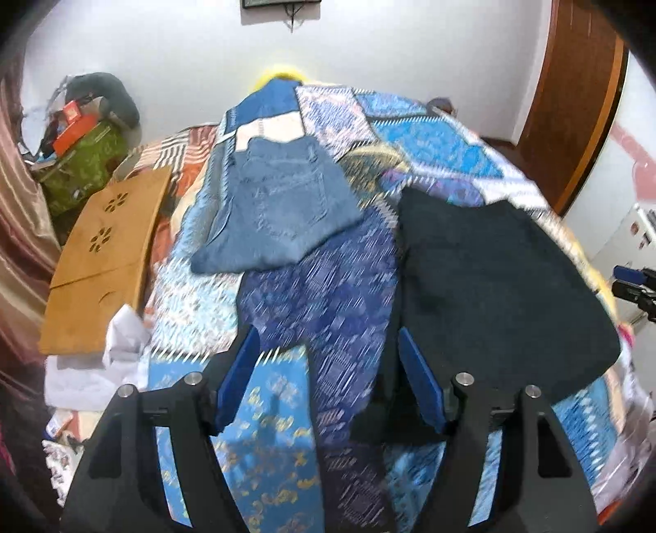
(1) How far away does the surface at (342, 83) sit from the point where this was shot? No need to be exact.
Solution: The range from the camera to the surface at (342, 83) is 1234 millimetres.
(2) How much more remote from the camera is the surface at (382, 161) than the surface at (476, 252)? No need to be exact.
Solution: The range offset of the surface at (382, 161) beyond the surface at (476, 252) is 173 millimetres.
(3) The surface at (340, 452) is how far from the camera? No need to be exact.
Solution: The camera is separated from the surface at (340, 452) by 145 millimetres.
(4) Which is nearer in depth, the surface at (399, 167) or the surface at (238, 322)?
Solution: Looking at the surface at (399, 167) and the surface at (238, 322), the camera sits closer to the surface at (238, 322).
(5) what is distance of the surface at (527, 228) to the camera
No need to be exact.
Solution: From the lens, the surface at (527, 228) is about 245 millimetres away.
